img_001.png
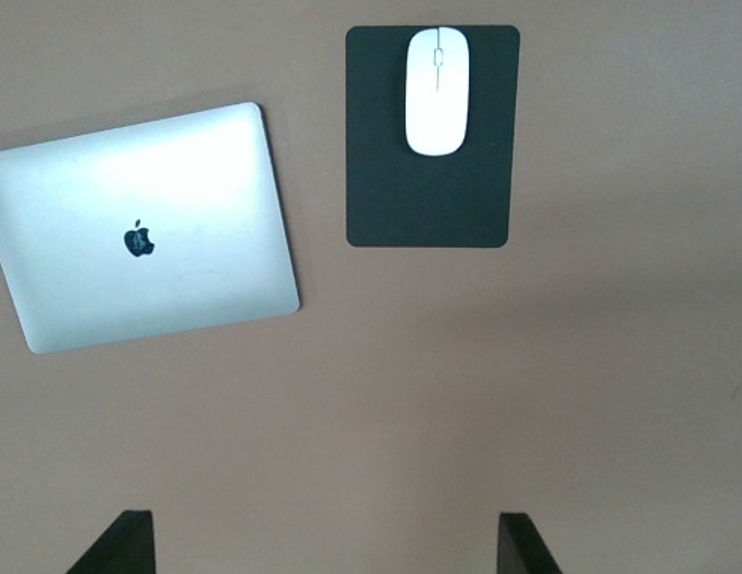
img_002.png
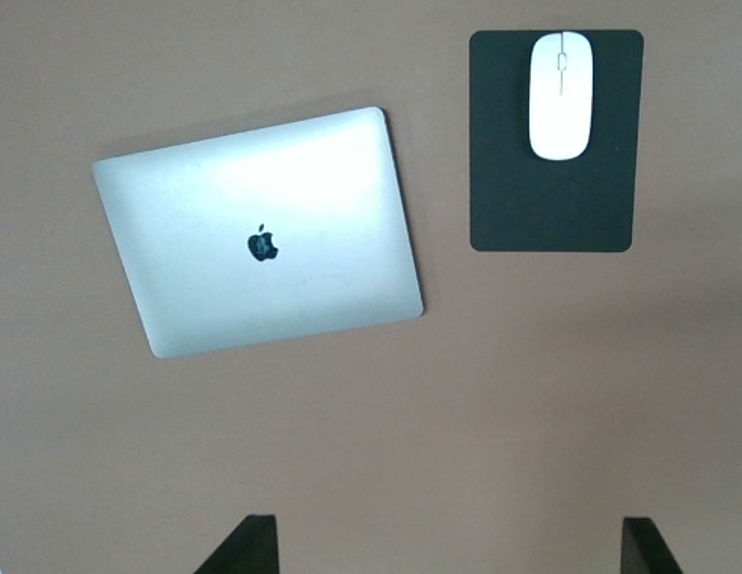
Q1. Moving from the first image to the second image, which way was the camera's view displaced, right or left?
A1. Left

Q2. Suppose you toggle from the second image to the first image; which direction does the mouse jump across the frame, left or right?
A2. Left

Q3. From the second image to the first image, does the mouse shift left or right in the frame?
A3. Left

